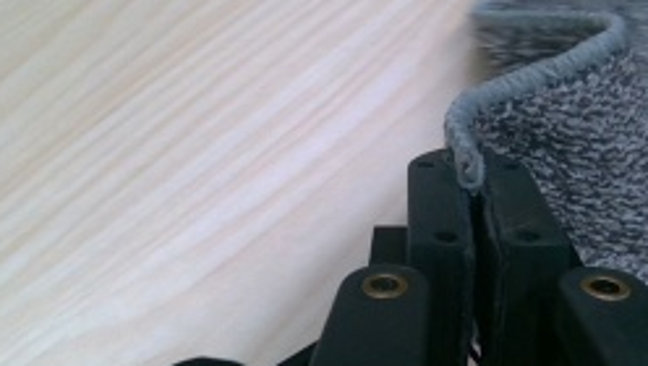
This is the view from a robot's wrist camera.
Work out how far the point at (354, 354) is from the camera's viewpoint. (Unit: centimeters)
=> That's 6.3 centimeters.
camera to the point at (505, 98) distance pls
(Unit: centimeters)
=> It's roughly 14.7 centimeters from the lens.
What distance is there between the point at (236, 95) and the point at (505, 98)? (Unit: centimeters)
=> About 9.8 centimeters apart.
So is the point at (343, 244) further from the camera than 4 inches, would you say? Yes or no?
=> Yes.
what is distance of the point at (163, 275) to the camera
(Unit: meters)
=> 0.177 meters from the camera.
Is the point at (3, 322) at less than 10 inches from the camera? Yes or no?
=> Yes.
